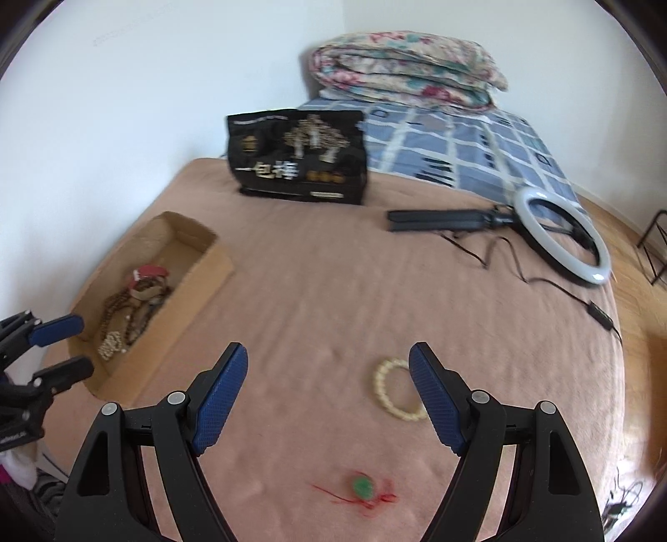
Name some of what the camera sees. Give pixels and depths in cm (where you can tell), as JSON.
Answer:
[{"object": "cream bracelet", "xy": [396, 394]}, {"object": "green pendant", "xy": [362, 488], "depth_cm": 16.9}, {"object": "bed", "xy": [317, 292], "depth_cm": 30.2}, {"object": "ring light", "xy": [560, 234]}, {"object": "black bag", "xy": [298, 156], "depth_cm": 35.9}]

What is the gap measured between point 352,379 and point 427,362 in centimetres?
15.8

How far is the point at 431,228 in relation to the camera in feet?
1.135

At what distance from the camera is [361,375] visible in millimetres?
238

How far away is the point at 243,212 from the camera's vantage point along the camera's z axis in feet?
1.347

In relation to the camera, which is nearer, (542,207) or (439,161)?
(542,207)

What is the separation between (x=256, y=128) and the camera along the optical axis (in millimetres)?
345

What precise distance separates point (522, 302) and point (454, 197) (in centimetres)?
21.5

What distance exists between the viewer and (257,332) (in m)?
0.276

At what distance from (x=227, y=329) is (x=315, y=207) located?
0.234 metres

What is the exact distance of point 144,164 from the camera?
0.428m

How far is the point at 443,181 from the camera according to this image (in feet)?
1.468

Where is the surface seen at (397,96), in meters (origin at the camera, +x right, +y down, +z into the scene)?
(0.257, -0.677, 0.764)

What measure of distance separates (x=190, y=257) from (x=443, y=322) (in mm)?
358

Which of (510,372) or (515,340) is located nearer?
(510,372)

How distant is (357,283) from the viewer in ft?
1.002

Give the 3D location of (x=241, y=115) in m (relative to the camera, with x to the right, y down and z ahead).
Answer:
(-0.138, -0.258, 0.334)

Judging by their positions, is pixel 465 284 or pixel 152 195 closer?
pixel 465 284
